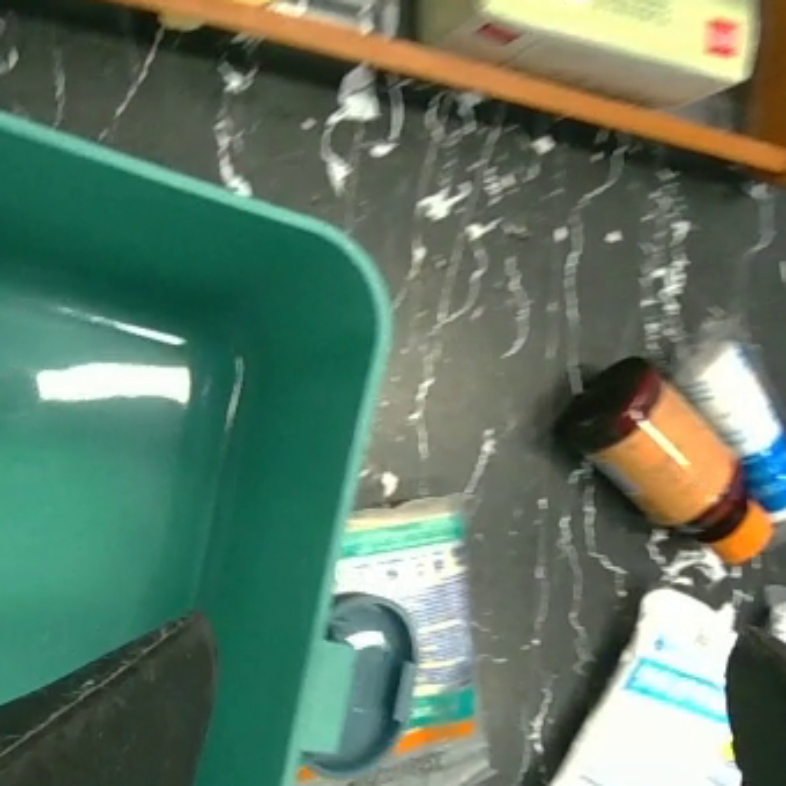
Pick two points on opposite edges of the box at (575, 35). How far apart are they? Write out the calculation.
True size ≈ 12.4 cm
Endpoints: (421, 35), (757, 35)
Apparent size = 757 − 421 = 336 px
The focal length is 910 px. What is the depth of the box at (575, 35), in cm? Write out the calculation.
Depth = focal length × true size ÷ apparent size = 910 × 12.4 ÷ 336 = 33.6 cm
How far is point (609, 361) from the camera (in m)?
0.39
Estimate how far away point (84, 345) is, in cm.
29.5
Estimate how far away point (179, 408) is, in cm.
31.0
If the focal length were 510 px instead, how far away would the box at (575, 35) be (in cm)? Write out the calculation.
Depth = focal length × true size ÷ apparent size = 510 × 12.4 ÷ 336 = 18.8 cm
